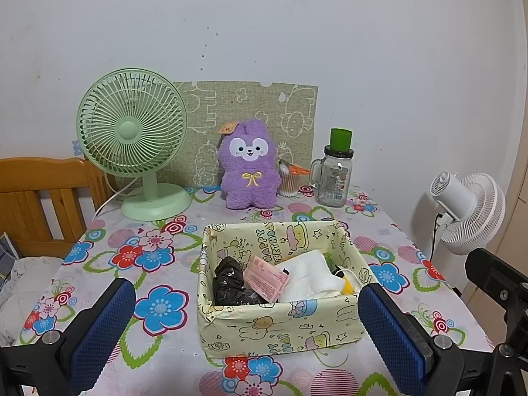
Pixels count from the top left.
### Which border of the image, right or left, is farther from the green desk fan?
right

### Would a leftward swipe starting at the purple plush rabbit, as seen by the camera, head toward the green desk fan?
yes

